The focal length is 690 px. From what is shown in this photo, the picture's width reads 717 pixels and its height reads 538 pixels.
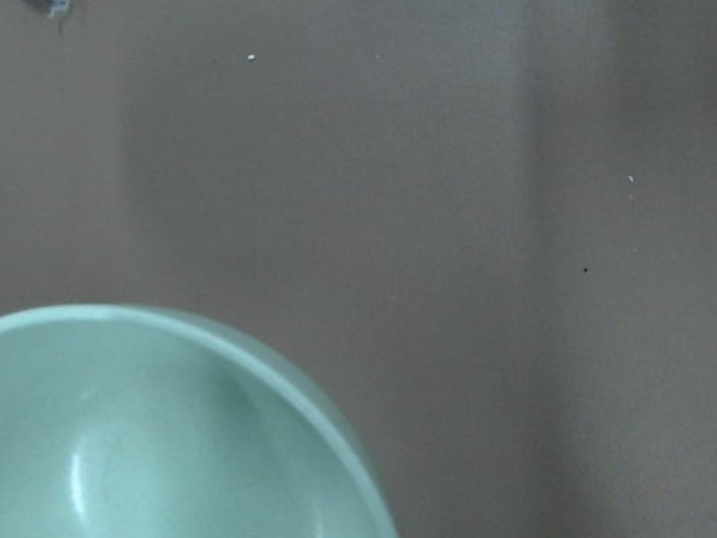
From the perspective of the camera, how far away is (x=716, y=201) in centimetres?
29.3

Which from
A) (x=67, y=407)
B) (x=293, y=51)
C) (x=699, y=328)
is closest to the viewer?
(x=67, y=407)

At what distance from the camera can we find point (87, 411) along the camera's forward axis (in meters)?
0.214

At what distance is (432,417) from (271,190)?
132 millimetres

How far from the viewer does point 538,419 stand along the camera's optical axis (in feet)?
1.039

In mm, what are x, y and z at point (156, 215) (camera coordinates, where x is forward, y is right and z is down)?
(347, -103, -27)

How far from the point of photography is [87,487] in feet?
0.703

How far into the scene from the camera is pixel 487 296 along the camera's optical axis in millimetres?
317

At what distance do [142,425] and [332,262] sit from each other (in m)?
0.137

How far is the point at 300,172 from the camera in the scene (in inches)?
12.96

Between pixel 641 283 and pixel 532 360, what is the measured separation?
5.8 centimetres

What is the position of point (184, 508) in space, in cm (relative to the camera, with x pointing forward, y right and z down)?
(21.4, -5.3, 7.3)

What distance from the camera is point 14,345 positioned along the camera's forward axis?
0.199 m

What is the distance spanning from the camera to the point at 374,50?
1.037 feet

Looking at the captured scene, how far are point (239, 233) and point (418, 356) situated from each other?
10.5cm

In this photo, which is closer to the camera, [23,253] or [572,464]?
[572,464]

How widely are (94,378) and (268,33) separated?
190 millimetres

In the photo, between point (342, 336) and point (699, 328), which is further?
point (342, 336)

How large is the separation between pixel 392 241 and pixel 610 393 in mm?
117

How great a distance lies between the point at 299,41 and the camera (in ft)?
1.060

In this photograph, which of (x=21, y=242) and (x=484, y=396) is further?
(x=21, y=242)

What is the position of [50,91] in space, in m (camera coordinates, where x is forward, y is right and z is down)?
(0.353, -0.161, -0.092)

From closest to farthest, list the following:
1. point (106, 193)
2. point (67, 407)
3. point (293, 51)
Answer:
1. point (67, 407)
2. point (293, 51)
3. point (106, 193)
